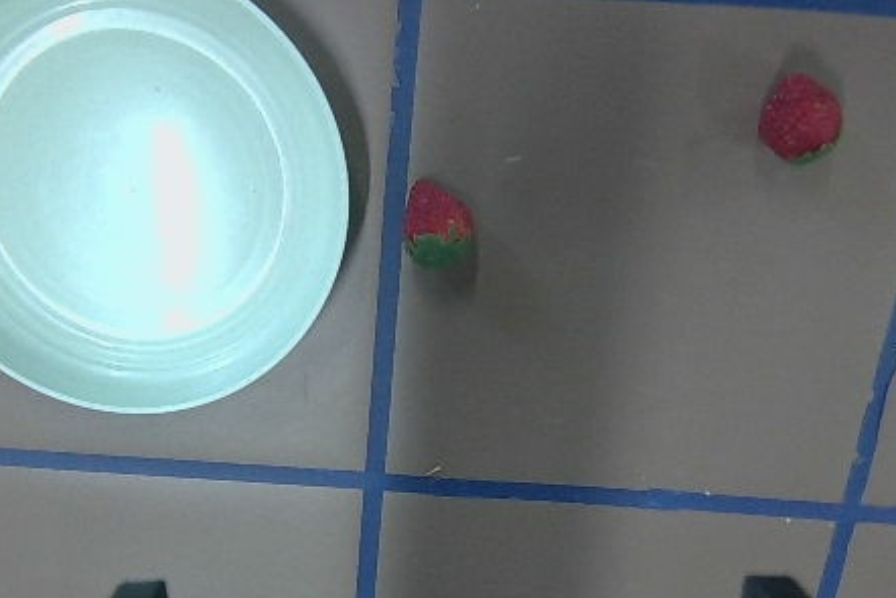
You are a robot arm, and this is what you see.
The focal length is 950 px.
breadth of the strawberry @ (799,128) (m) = 0.033
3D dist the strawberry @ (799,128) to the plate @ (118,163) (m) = 0.287
